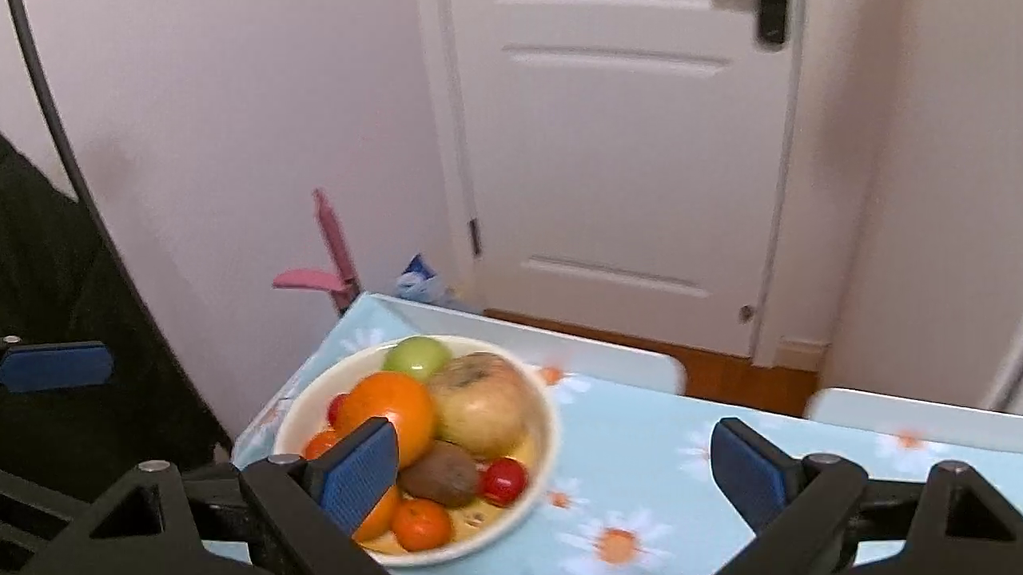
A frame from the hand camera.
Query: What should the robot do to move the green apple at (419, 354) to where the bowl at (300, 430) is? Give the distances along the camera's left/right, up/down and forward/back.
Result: 8.9 centimeters to the left, 5.7 centimeters down, 2.1 centimeters back
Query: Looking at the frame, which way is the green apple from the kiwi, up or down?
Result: Up
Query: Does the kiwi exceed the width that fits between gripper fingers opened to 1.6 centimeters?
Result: Yes
